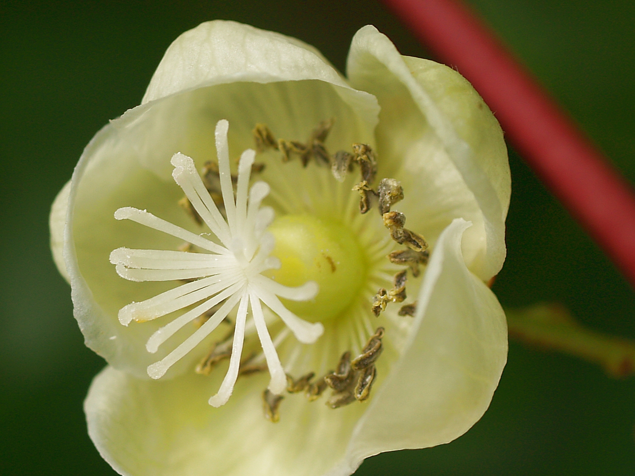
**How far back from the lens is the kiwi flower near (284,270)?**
Maybe 4.7 cm.

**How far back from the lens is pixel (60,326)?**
Maybe 6.1 cm.

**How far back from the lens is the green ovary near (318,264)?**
Maybe 4.8 cm.

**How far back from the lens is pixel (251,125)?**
Maybe 5.0 cm.

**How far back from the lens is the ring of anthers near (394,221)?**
Maybe 4.7 cm.

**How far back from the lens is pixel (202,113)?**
Maybe 4.9 cm.

